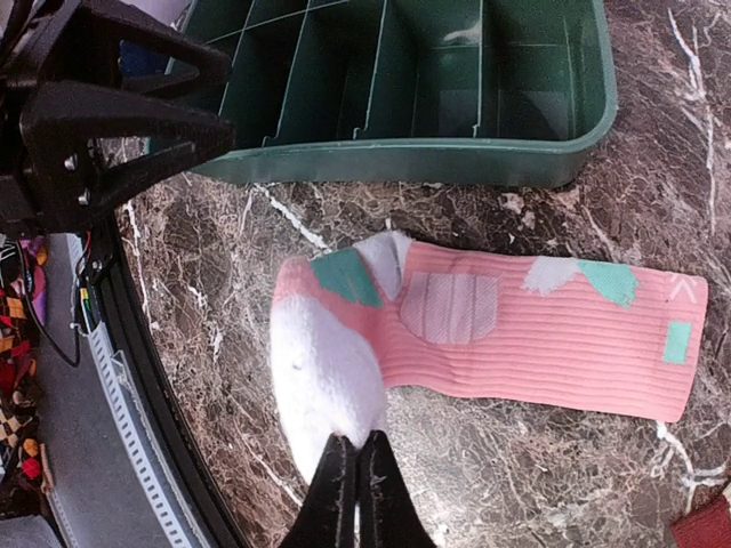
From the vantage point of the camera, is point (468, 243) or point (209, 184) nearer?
point (468, 243)

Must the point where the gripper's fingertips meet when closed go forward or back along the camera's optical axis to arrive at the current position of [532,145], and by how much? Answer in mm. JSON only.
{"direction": "forward", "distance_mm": 49}

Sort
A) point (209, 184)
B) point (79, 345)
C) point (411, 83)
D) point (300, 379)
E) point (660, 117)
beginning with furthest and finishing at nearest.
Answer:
point (79, 345)
point (209, 184)
point (411, 83)
point (660, 117)
point (300, 379)

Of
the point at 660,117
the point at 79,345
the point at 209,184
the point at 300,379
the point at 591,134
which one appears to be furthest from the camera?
the point at 79,345

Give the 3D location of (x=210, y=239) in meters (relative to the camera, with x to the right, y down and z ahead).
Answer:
(-0.129, -0.031, 0.332)

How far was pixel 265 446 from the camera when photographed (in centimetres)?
28.5

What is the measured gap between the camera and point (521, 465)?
0.204 metres

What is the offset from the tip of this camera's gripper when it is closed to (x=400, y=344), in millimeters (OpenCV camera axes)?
(25, -12, 128)

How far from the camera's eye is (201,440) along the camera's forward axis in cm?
31.6

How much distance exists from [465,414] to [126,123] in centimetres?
23.0

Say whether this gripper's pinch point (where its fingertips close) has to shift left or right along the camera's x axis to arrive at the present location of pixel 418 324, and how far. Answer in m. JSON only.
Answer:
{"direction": "right", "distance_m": 0.037}

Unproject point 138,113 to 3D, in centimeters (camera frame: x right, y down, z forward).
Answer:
(-7.4, -5.4, 11.2)

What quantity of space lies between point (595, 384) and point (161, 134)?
24.5cm

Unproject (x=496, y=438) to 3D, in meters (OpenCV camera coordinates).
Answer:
(0.086, 0.100, 0.214)

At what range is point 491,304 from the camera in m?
0.216

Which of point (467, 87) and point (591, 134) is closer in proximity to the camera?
point (591, 134)

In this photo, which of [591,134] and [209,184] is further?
[209,184]

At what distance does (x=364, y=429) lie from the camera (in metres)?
0.083

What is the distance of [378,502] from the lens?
0.221 feet

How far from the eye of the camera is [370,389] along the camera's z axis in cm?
9.0

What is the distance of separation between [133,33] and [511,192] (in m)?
0.222

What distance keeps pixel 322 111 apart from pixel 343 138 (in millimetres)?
27

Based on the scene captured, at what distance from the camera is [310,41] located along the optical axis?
0.235 m

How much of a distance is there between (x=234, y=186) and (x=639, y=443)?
35.8 cm

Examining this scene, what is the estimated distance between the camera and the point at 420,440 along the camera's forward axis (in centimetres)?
23.4

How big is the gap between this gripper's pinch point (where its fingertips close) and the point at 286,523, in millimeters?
239

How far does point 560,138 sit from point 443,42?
0.110 metres
